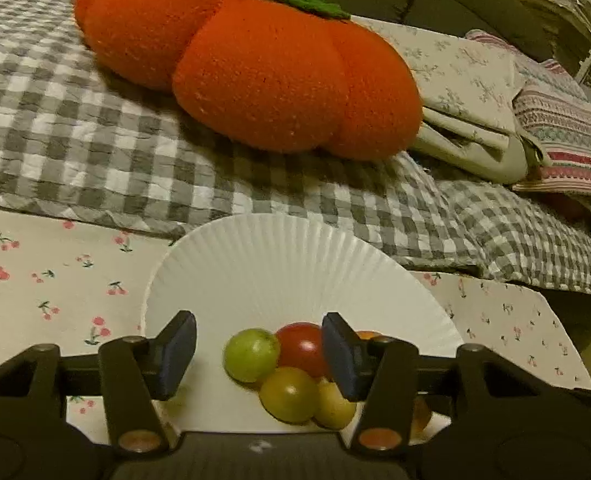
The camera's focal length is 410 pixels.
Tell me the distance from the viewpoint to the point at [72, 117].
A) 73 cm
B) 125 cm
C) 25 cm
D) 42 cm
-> C)
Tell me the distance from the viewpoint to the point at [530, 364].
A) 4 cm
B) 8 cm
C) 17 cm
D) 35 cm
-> D)
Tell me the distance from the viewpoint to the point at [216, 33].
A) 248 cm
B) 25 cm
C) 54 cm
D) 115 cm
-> B)
